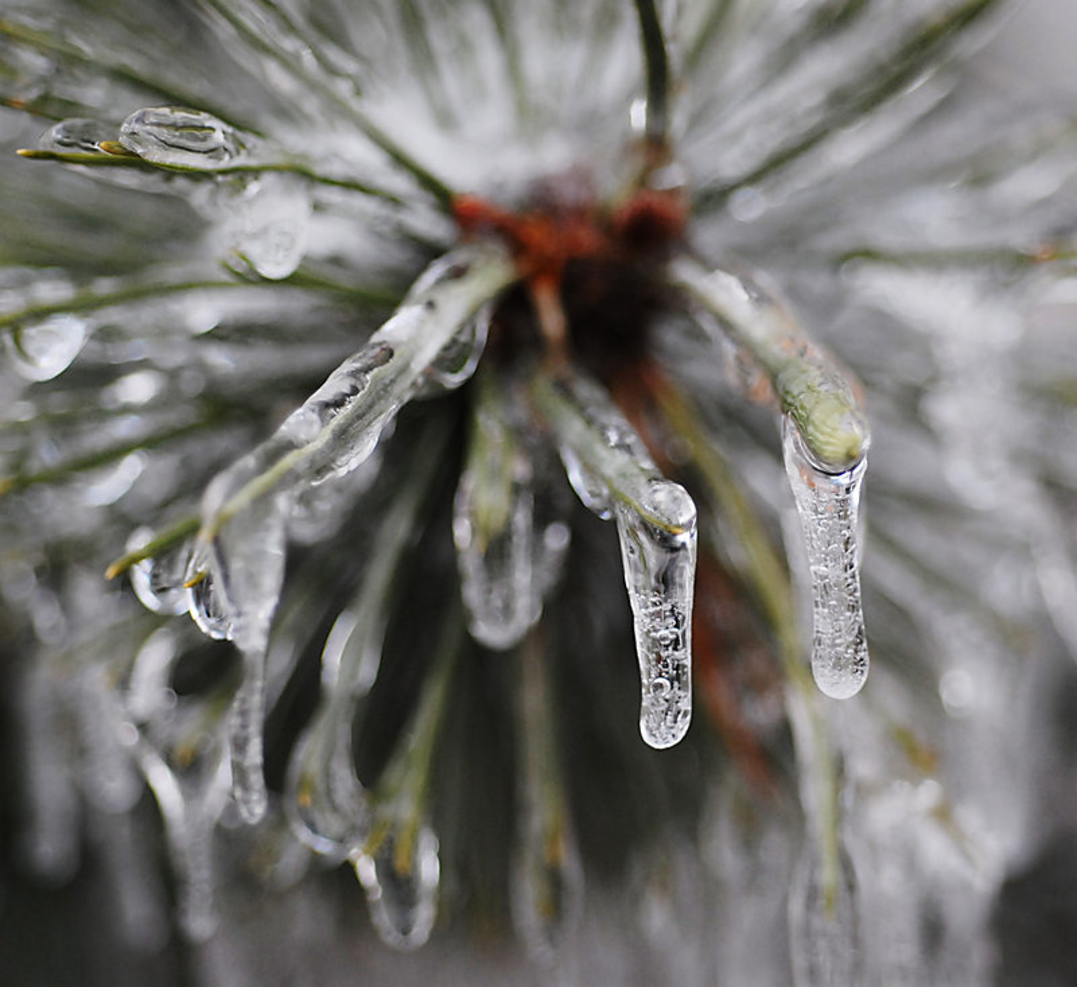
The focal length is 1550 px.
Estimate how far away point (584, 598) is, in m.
0.178
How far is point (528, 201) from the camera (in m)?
0.156
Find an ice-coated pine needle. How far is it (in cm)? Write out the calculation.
Position in the image: (642, 541)
Edge pixels: (580, 377), (683, 735)
Size in the image = √((683 - 580)² + (735 - 377)²) = 373 px
Actual size ≈ 3.0 cm
Distance from the camera = focal length · actual size / size in the image = 1550 · 3.0 / 373 = 12.5 cm
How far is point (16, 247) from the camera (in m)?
0.158
